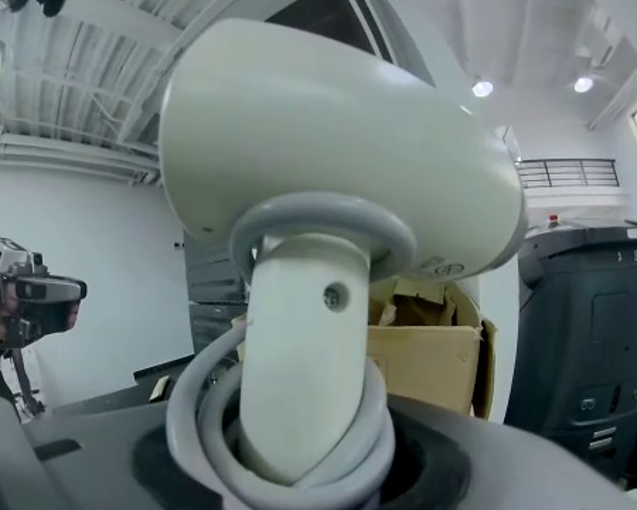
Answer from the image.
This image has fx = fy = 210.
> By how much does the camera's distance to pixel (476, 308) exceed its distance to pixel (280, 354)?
That's about 27.7 centimeters.
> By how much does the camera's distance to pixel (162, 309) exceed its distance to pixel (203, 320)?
That's about 106.6 centimeters.
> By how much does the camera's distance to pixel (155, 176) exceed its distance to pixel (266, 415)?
That's about 199.0 centimeters.
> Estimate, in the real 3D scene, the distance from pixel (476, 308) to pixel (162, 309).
Estimated: 270.4 centimeters.
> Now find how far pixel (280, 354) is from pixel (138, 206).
That's roughly 284.5 centimeters.
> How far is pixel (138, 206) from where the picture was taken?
Looks like 196.9 centimeters.
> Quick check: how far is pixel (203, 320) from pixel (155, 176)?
Looks like 211.2 centimeters.
